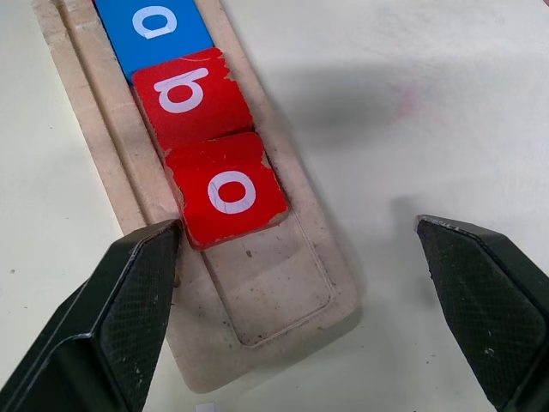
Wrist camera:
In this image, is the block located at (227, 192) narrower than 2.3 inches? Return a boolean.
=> true
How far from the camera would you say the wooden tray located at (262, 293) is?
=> 4.5 inches
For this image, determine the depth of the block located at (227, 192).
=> 4.1 inches
